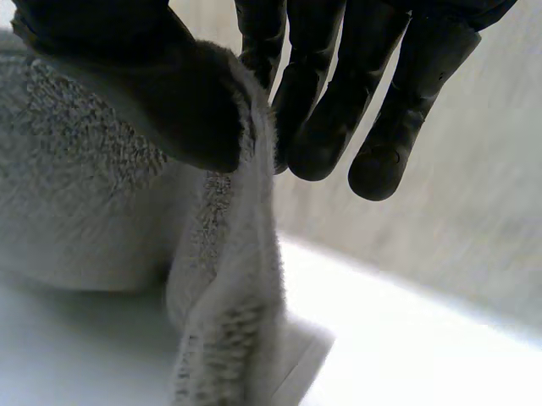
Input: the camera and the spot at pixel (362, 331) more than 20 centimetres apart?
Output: yep
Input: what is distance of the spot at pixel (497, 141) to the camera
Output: 54.4 centimetres
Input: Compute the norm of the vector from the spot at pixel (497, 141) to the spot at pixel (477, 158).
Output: 3.9 centimetres
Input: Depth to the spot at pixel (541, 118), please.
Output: 51.8 centimetres
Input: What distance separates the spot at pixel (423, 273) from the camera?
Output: 61.1 centimetres
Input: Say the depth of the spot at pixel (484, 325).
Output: 52.9 centimetres
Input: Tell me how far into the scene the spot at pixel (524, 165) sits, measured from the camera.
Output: 53.2 centimetres
